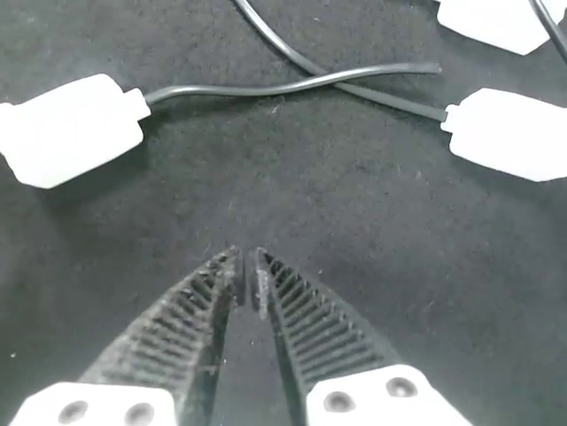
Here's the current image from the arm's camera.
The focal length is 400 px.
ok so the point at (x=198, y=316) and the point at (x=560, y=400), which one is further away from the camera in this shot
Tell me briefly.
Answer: The point at (x=560, y=400) lies farther out.
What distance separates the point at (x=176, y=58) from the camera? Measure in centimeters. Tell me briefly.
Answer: 17.9 cm from the camera.
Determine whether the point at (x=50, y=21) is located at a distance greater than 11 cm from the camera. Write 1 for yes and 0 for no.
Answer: 1
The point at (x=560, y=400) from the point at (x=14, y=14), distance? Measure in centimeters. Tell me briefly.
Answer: Approximately 30.1 cm.
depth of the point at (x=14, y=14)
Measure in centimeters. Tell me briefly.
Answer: 17.5 cm from the camera.
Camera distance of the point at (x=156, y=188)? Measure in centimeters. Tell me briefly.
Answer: Maybe 17.4 cm.
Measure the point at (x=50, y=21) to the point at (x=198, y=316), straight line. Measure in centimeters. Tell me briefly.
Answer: I'd say 15.4 cm.
